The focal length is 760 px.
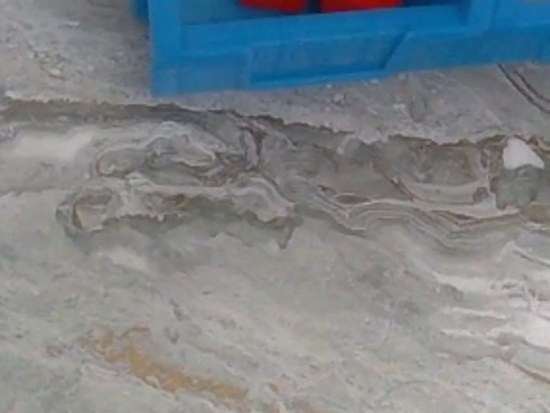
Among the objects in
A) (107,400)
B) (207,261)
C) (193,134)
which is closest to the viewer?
(107,400)

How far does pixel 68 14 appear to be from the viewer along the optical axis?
37.4 centimetres

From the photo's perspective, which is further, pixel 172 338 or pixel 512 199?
pixel 512 199

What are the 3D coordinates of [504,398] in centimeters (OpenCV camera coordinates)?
(10.0, 8.4, 32.7)

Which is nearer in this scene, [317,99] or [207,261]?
[207,261]

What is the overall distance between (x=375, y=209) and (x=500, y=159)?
7.4 cm

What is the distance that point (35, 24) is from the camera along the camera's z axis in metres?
0.369

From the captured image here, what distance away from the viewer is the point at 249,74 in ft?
1.096

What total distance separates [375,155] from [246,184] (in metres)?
0.066

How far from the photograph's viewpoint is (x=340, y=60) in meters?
0.341

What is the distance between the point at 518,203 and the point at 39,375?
23.4cm

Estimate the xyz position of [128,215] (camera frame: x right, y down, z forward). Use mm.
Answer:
(-65, 4, 335)

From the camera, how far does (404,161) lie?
1.214 ft

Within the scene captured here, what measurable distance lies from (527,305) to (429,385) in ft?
0.208

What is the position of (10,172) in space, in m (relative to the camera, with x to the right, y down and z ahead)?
(-0.117, -0.015, 0.335)

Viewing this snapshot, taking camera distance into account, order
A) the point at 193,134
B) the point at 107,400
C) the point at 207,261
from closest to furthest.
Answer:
the point at 107,400
the point at 207,261
the point at 193,134

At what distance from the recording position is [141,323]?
12.44 inches

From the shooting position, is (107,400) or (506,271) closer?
(107,400)

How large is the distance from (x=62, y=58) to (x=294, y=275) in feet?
0.497

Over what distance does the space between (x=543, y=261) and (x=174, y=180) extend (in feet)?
0.584

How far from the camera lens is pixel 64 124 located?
0.349 meters

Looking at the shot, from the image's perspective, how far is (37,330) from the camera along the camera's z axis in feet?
1.010

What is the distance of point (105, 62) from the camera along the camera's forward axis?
36.6cm
